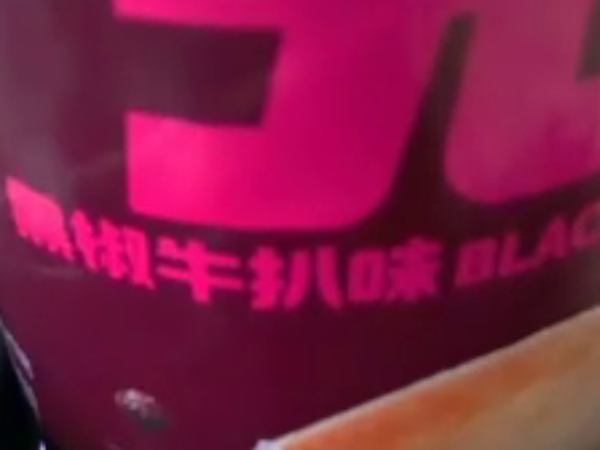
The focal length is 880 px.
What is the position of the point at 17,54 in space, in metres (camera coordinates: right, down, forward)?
(-0.017, -0.010, 0.049)

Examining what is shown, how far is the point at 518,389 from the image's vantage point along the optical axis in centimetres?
6.6

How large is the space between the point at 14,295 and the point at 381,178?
0.033m

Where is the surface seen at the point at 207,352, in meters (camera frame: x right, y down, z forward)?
(-0.007, 0.009, 0.061)

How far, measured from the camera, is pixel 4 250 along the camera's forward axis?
64 mm

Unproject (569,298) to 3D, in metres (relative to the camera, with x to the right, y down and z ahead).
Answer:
(0.018, 0.005, 0.062)

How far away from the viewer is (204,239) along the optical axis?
0.179 ft

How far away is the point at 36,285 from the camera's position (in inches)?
2.52

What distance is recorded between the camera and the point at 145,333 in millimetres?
62

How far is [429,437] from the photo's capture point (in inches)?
2.63

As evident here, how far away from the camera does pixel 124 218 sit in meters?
0.055

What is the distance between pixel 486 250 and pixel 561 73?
0.012m

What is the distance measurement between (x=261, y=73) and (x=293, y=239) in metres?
0.012

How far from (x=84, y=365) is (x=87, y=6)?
31 mm

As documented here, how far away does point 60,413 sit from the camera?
76mm

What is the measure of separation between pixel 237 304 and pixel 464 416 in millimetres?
20

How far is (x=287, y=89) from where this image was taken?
48 mm
